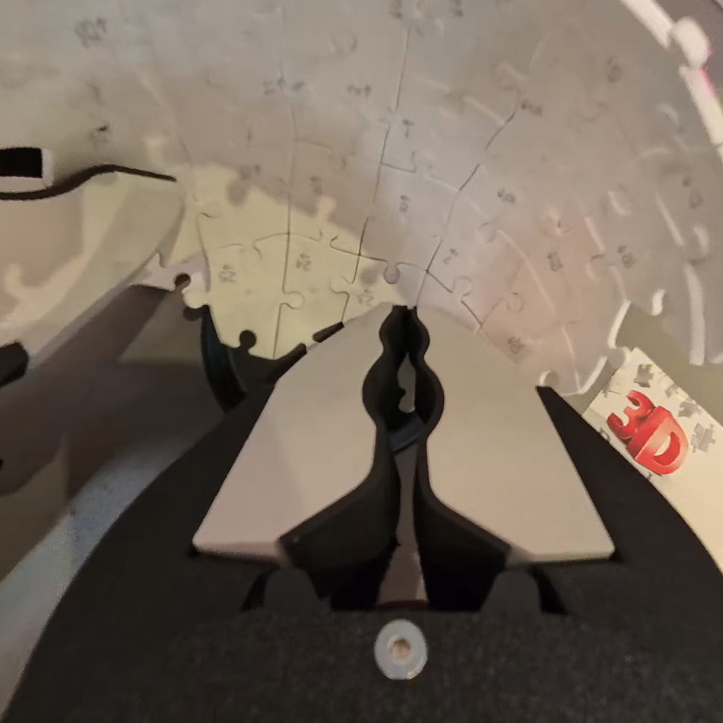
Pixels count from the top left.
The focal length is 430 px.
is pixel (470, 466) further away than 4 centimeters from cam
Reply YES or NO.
YES
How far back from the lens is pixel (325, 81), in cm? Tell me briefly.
The range from the camera to pixel (325, 81) is 8.8 centimeters.
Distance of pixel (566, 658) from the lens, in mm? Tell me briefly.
The range from the camera to pixel (566, 658) is 47 millimeters.
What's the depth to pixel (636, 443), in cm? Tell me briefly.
Looking through the camera, pixel (636, 443) is about 15.2 centimeters away.
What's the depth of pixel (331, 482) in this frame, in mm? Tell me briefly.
In camera coordinates, pixel (331, 482) has a depth of 75 millimeters.
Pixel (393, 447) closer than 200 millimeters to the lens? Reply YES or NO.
YES
